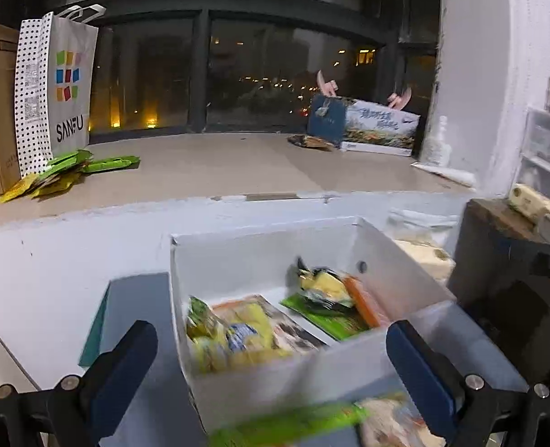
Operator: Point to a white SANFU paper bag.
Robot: <61, 86>
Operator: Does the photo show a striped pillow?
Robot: No.
